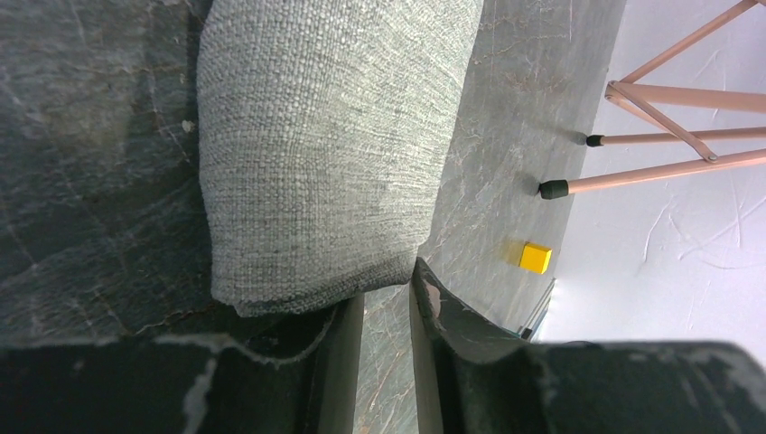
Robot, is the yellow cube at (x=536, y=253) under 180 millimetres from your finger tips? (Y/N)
N
